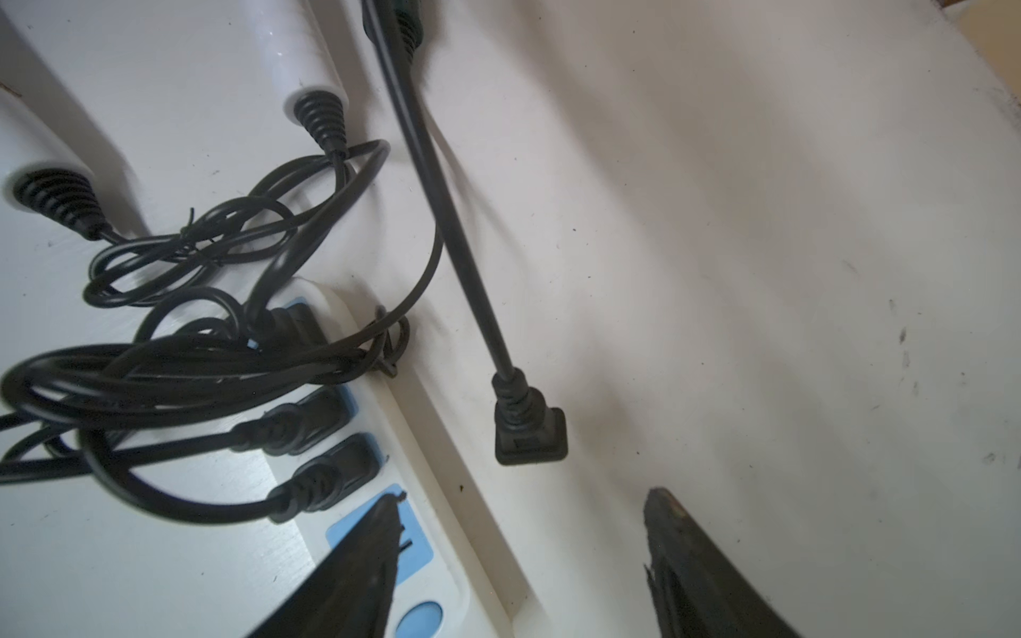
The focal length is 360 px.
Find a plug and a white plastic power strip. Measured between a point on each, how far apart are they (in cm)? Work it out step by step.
Plug: at (324, 481), depth ≈ 14.2 cm
White plastic power strip: at (444, 599), depth ≈ 14.9 cm
Offset in the image plane ≈ 6.7 cm
Depth offset = 14.9 - 14.2 = 0.7 cm
Distance = sqrt(offset in the image plane^2 + depth offset^2) = sqrt(6.7^2 + 0.7^2) = 6.7 cm
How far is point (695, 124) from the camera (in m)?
0.237
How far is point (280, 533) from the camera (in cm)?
17.2
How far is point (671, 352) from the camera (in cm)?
20.8
